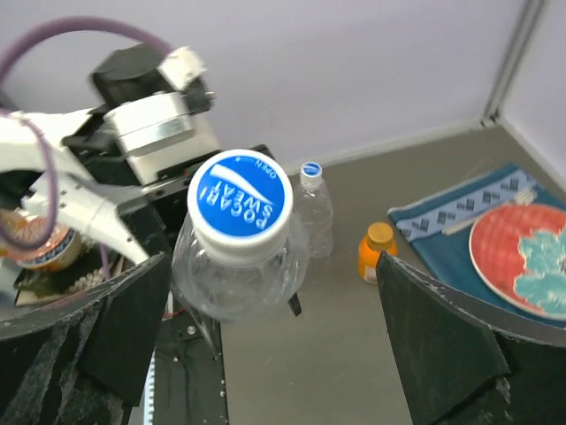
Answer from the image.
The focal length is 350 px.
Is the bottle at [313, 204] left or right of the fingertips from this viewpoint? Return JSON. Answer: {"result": "right"}
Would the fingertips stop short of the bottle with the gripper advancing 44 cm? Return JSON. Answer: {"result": false}
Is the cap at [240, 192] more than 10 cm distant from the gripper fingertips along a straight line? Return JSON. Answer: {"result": false}
